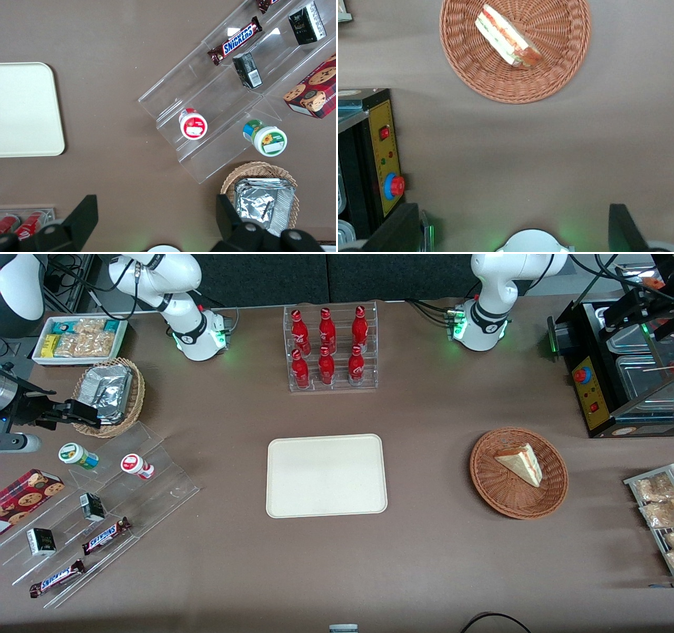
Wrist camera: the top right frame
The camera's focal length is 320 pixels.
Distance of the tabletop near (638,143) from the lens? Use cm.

Looks like 71.7 cm.

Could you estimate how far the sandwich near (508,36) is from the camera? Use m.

Close to 0.574 m.

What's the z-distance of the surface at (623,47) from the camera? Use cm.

Around 65.6 cm.

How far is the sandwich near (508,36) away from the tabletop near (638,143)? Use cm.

It's about 38.9 cm.

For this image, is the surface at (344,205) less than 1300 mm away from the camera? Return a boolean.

true

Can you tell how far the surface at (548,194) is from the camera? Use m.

0.778 m or so.

